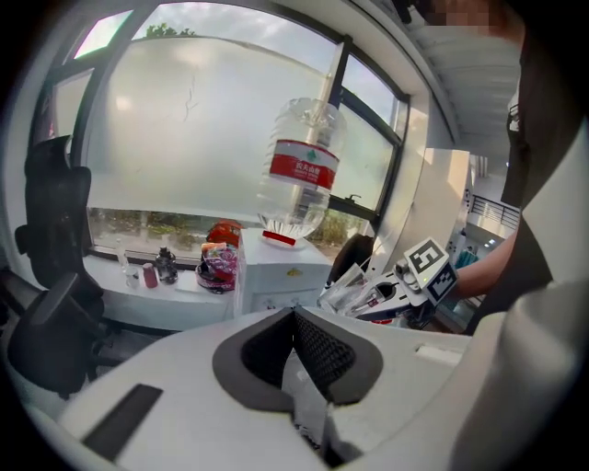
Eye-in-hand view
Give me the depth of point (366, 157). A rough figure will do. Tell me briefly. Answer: It's 41 inches away.
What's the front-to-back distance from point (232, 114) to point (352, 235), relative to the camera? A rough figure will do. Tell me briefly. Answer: About 32 inches.
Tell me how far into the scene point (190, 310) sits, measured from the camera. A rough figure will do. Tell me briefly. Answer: Its depth is about 25 inches.
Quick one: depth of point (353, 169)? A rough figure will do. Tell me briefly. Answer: About 41 inches from the camera.
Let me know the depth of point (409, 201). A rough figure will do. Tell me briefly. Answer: Estimated at 42 inches.
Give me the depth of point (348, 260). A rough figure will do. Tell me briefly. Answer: Maybe 45 inches.
